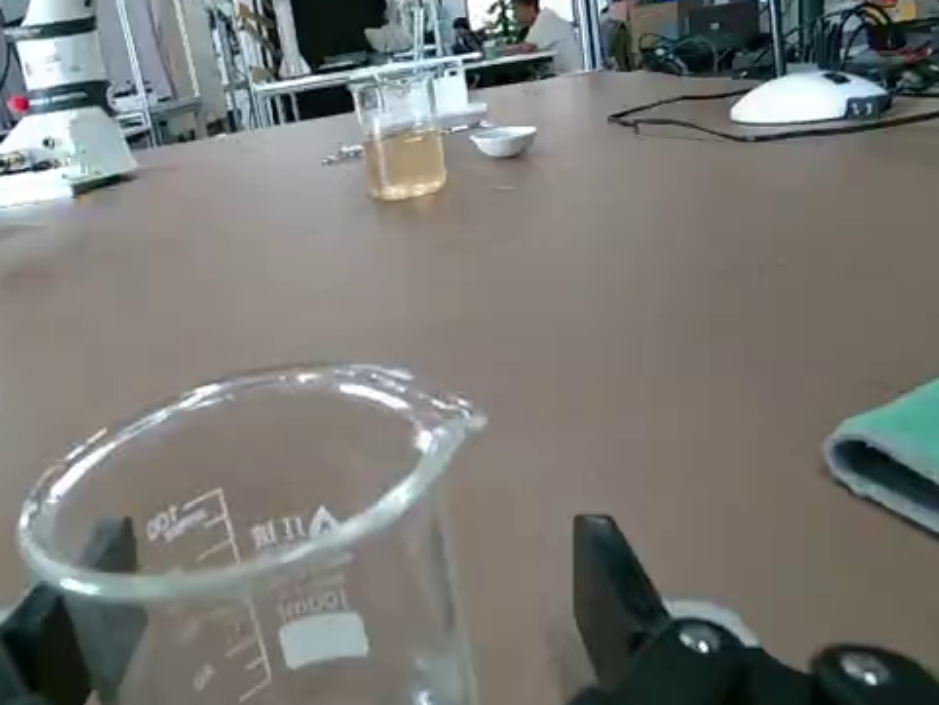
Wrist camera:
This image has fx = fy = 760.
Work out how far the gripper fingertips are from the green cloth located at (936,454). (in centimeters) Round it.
14 cm
